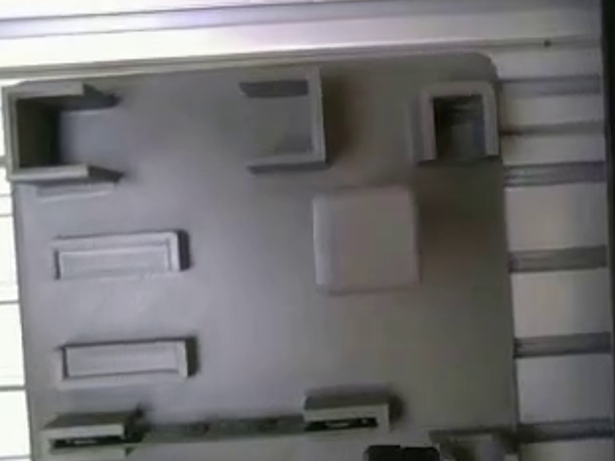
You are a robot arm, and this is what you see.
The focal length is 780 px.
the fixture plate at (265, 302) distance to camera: 34 cm
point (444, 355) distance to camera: 35 cm
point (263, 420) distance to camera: 34 cm
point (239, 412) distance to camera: 35 cm
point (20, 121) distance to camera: 31 cm
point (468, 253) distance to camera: 34 cm
